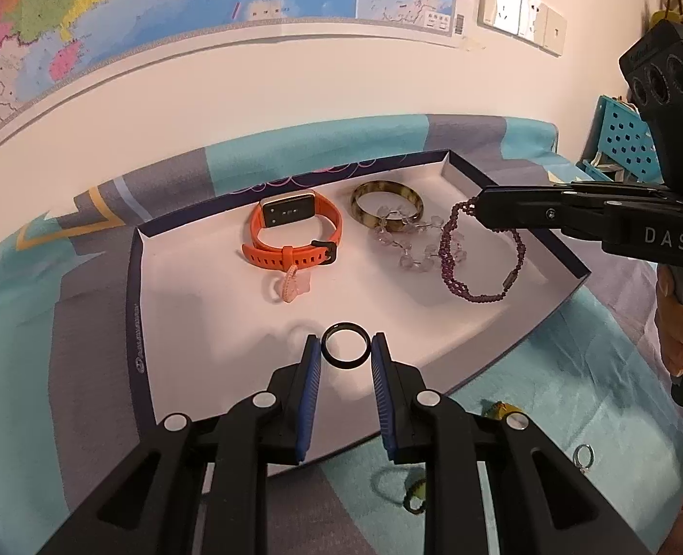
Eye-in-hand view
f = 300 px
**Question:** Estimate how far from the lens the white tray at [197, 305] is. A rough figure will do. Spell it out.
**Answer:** One hundred seventy-three millimetres

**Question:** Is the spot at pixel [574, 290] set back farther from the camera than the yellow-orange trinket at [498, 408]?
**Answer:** Yep

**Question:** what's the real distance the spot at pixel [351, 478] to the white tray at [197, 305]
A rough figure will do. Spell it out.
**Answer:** One hundred thirty-five millimetres

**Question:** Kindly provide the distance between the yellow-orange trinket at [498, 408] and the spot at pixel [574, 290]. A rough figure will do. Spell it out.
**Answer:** One hundred one millimetres

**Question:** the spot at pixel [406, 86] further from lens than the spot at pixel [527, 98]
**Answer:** Nope

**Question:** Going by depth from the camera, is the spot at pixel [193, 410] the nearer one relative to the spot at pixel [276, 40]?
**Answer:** Yep

